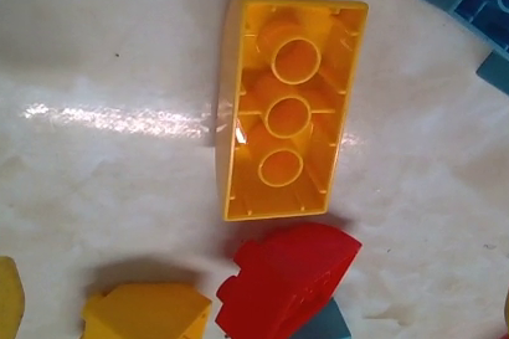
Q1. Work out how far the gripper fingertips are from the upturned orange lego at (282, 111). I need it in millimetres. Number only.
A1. 51

